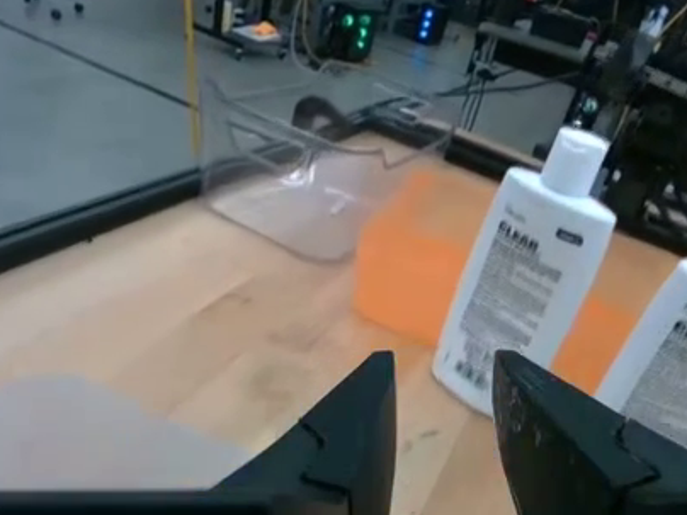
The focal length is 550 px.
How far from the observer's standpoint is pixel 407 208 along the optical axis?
1.603 ft

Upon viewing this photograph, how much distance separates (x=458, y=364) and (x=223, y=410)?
14.4 cm

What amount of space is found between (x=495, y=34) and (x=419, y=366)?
0.927 metres

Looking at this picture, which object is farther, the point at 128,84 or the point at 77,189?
the point at 128,84

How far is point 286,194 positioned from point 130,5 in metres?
5.314

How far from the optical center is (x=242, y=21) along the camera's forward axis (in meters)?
4.539

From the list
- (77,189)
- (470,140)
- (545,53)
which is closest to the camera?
(470,140)

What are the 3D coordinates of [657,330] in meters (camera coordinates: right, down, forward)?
(0.152, 0.035, 0.252)

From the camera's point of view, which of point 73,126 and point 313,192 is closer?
point 313,192

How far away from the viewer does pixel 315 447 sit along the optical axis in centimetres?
6.7

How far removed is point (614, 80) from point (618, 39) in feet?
0.142

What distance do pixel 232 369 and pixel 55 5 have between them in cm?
502.4

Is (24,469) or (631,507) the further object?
(24,469)

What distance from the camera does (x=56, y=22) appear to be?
4.065 metres

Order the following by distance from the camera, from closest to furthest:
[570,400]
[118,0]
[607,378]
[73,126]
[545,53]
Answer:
1. [570,400]
2. [607,378]
3. [545,53]
4. [73,126]
5. [118,0]

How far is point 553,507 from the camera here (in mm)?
73

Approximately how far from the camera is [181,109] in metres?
3.136

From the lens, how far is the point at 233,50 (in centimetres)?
449.1

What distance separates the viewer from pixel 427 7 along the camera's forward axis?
5256 mm

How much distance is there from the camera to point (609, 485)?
0.057 metres

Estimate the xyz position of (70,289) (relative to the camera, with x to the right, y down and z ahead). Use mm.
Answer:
(-178, 22, 376)

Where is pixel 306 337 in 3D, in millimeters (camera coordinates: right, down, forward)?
(-24, 55, 378)

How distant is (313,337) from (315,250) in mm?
98
